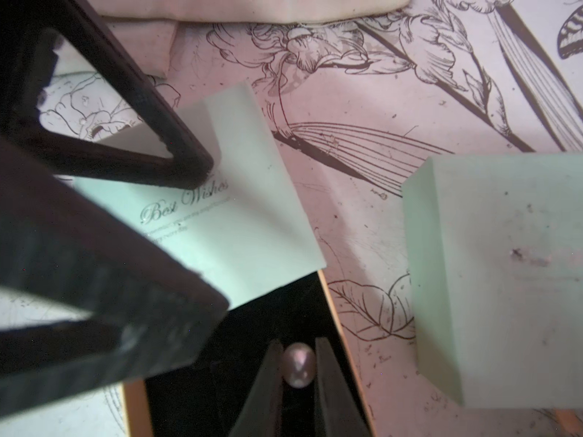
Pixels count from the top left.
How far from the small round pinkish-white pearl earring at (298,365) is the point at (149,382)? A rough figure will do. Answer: The distance is about 64 millimeters.
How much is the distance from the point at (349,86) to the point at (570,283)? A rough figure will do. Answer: About 139 millimeters apart.
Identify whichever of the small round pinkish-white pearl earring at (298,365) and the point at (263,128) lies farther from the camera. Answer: The point at (263,128).
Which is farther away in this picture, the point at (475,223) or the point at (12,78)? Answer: The point at (475,223) lies farther out.
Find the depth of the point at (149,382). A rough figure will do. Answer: Looks like 105 millimeters.
